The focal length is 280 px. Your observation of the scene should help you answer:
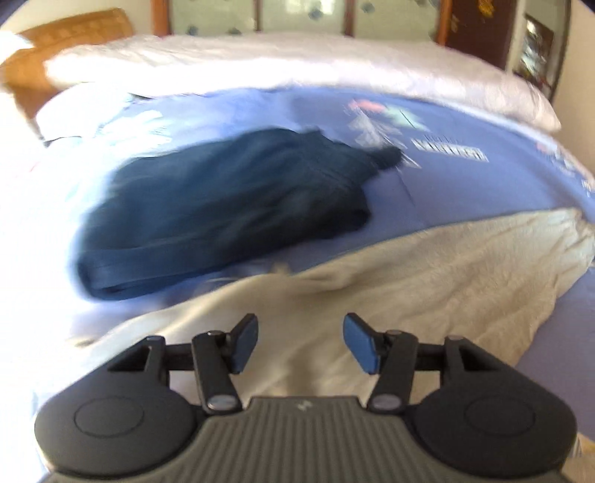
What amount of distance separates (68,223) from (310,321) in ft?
1.08

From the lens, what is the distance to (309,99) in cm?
52.5

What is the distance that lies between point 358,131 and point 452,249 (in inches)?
10.80

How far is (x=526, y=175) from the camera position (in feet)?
1.27

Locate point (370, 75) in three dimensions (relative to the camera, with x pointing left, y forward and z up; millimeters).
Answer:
(-171, 584, 458)

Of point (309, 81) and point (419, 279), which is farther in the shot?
point (309, 81)

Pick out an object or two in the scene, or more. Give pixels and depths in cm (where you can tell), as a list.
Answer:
- blue patterned bed sheet (465, 178): 34.9 cm
- brown pillow (56, 41)
- cream garment (428, 275): 22.0 cm

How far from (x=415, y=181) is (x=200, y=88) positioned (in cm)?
60.2

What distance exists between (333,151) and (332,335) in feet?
0.56

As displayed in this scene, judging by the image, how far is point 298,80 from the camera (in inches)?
23.41

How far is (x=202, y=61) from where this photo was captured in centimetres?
60.3

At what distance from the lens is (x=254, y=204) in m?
0.23

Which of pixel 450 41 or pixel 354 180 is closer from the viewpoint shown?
pixel 354 180

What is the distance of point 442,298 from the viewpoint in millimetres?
204

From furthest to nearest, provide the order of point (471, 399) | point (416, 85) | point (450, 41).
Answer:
point (450, 41)
point (416, 85)
point (471, 399)

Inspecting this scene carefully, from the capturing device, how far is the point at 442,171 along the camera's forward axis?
1.161 feet

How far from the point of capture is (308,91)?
1.877 ft

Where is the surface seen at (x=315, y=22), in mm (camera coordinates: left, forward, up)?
(-81, 1396, 1595)
